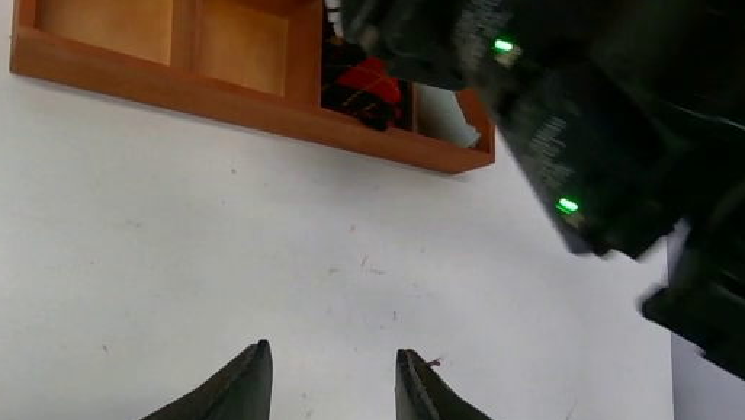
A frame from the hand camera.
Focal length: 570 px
<question>Which way is the tray @ <243, 101> from the gripper, left or right?</question>
<answer>left</answer>
<question>Tool tip moves 30cm along its heading. Still short of the tray @ <243, 101> afterwards? Reply YES or NO.</question>
<answer>NO.</answer>
